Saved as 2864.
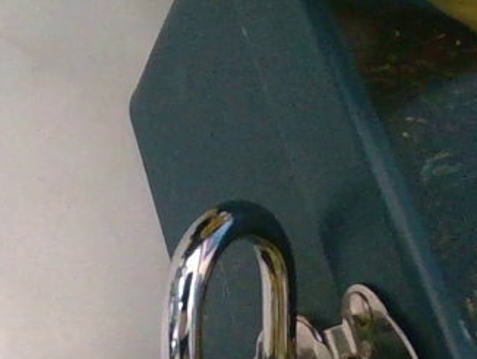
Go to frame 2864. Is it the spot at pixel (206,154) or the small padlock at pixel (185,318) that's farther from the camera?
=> The spot at pixel (206,154)
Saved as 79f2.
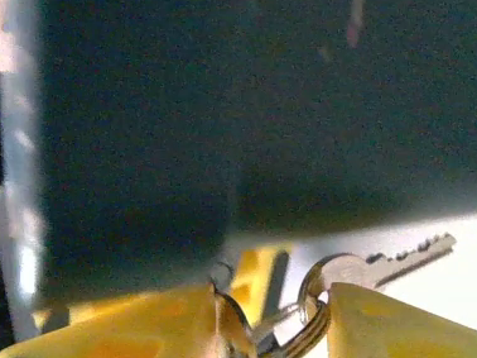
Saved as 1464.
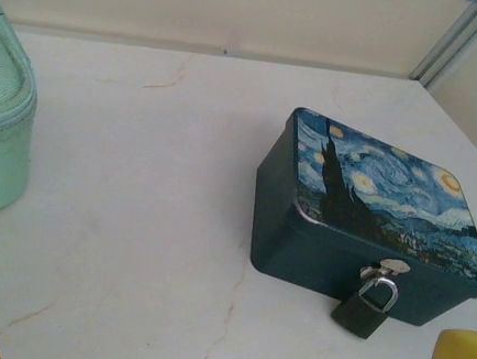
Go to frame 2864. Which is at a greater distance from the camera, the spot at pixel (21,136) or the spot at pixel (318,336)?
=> The spot at pixel (21,136)
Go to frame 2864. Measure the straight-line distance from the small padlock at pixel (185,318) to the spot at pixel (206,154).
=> 5.1 cm
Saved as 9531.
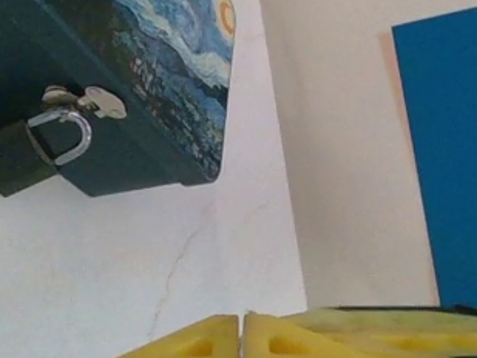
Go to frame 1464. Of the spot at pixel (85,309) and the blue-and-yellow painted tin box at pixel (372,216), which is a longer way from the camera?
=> The blue-and-yellow painted tin box at pixel (372,216)
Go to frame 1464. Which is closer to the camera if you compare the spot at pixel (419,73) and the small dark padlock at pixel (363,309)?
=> The small dark padlock at pixel (363,309)
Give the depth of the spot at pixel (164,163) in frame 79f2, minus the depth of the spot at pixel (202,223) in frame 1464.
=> -28.8 cm
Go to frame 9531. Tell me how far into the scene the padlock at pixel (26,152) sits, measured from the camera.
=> 25.8 cm
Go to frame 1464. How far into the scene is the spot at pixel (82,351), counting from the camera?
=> 24.4 cm
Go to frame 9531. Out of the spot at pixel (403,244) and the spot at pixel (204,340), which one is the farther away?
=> The spot at pixel (403,244)
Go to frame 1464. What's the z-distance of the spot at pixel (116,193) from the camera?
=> 32.9 cm
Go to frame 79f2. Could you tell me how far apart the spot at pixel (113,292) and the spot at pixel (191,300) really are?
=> 2.1 cm
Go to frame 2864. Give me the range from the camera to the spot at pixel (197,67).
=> 11.8 cm
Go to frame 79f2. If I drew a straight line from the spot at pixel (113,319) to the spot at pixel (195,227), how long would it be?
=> 2.5 cm
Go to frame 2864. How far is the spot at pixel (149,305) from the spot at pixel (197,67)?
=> 5.6 cm
